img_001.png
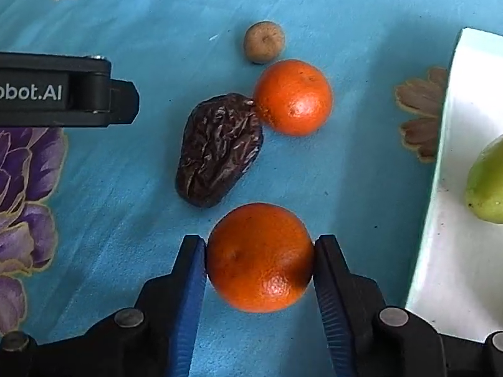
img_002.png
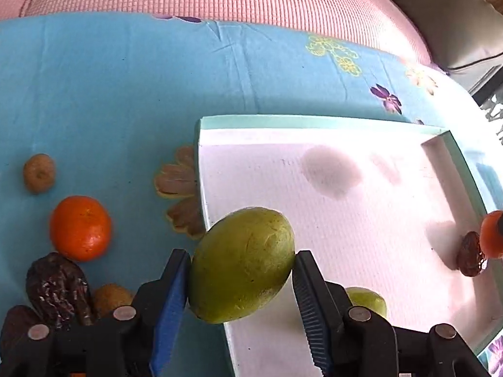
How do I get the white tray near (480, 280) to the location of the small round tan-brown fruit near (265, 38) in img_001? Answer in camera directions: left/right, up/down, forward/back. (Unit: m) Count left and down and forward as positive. [0.090, -0.121, 0.082]
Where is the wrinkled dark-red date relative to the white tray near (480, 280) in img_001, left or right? left
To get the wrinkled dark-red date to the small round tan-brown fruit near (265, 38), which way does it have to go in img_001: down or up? up
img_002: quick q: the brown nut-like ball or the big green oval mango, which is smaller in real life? brown nut-like ball
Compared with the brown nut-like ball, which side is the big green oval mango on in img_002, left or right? right
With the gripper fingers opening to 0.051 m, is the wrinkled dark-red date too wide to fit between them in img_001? no
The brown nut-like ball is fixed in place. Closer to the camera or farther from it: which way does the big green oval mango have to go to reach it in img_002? farther
